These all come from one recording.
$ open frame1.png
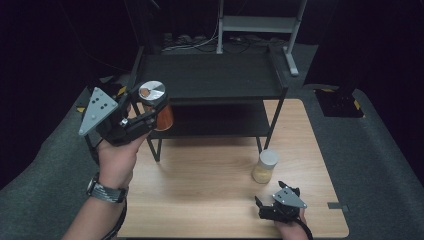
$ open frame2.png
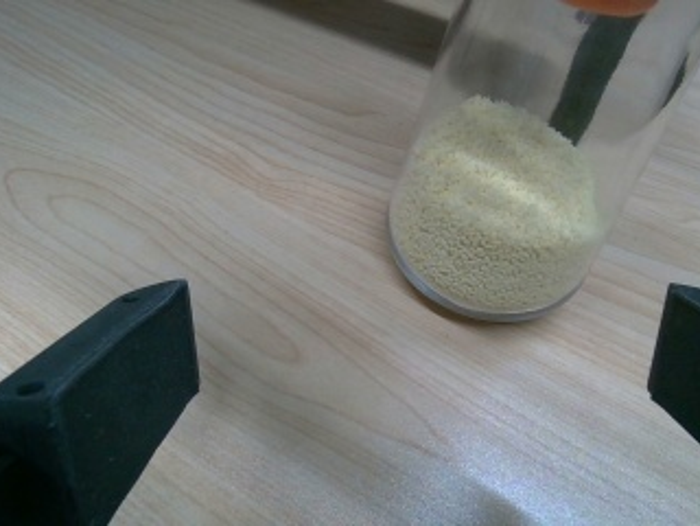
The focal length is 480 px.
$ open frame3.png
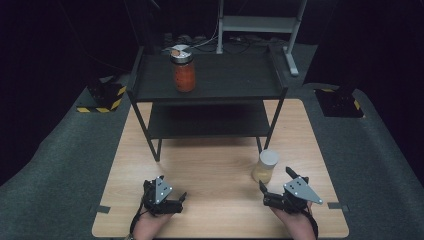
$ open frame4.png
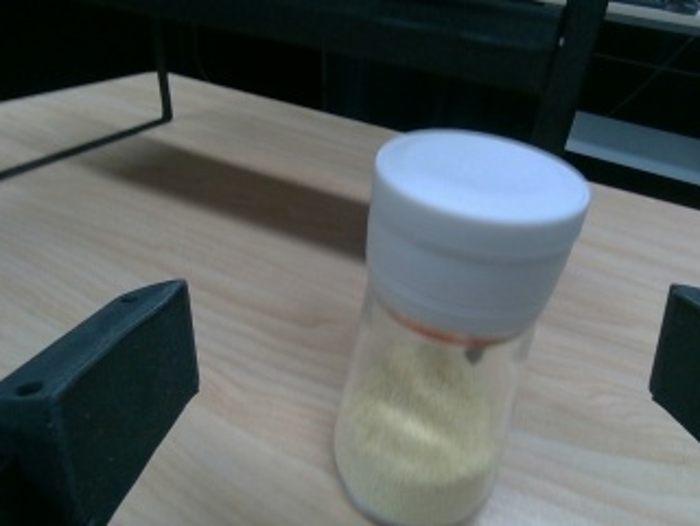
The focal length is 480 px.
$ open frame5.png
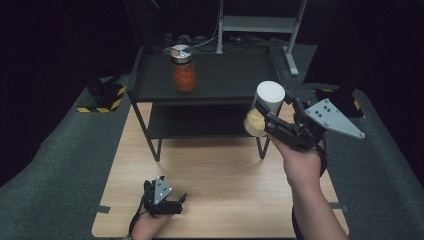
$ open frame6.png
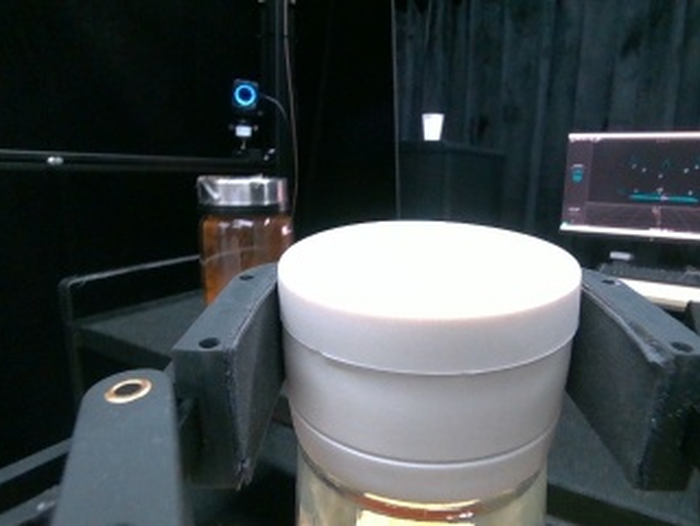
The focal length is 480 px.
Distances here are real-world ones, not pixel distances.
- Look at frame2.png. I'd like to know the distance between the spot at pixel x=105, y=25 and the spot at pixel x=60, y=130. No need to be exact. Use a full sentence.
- The straight-line distance between the spot at pixel x=105, y=25 and the spot at pixel x=60, y=130 is 62 mm.
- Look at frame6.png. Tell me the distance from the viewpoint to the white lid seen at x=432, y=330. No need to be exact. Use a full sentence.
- The white lid seen at x=432, y=330 is at a depth of 65 mm.
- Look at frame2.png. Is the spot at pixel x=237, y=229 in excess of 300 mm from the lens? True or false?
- False
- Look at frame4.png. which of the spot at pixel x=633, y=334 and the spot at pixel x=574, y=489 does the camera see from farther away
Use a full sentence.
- Seen from the camera, of the spot at pixel x=633, y=334 and the spot at pixel x=574, y=489 the further one is the spot at pixel x=633, y=334.
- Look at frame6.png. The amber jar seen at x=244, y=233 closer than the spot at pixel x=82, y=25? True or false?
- True
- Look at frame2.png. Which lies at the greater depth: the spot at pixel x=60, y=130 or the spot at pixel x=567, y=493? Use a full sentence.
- Between the spot at pixel x=60, y=130 and the spot at pixel x=567, y=493, the greater distance from the camera belongs to the spot at pixel x=60, y=130.
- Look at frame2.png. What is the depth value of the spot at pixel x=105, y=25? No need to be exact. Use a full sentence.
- Looking through the camera, the spot at pixel x=105, y=25 is about 178 mm away.
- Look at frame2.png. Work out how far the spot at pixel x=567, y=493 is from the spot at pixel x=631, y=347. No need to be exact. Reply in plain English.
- Straight-line distance, the spot at pixel x=567, y=493 to the spot at pixel x=631, y=347: 43 mm.
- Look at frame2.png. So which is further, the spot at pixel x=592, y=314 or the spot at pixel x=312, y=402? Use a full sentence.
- Between the spot at pixel x=592, y=314 and the spot at pixel x=312, y=402, the object deeper in the scene is the spot at pixel x=592, y=314.
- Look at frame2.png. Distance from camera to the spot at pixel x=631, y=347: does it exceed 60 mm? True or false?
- True
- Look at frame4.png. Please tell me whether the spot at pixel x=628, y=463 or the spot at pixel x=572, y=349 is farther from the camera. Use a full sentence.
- Between the spot at pixel x=628, y=463 and the spot at pixel x=572, y=349, the object deeper in the scene is the spot at pixel x=572, y=349.
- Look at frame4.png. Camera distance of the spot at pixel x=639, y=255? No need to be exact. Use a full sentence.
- Seen from the camera, the spot at pixel x=639, y=255 lies at a depth of 223 mm.
